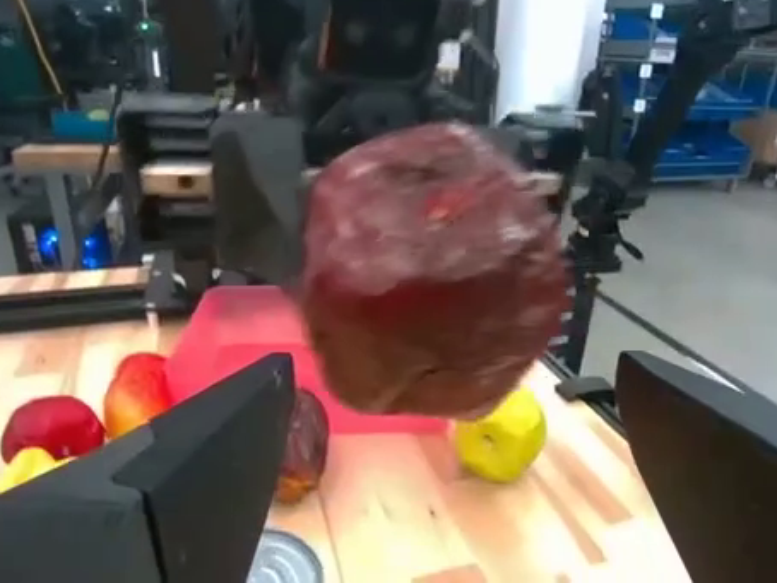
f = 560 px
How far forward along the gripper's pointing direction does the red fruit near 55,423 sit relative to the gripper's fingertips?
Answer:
Approx. 0.243 meters.
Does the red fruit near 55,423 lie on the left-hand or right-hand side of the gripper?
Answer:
Left.
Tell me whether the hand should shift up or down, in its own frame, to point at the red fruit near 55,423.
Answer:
Down.
